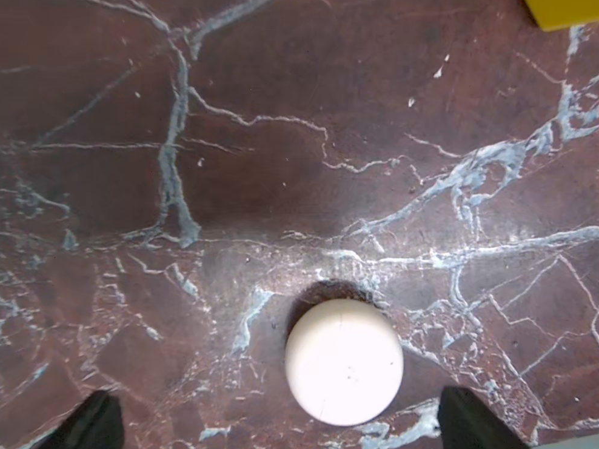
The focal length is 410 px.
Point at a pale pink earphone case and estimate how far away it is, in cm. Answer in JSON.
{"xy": [344, 361], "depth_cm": 16.3}
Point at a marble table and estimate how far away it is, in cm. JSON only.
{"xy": [77, 128], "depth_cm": 16.8}
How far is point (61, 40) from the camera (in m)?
0.16
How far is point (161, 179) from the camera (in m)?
0.17
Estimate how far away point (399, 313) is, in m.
0.18
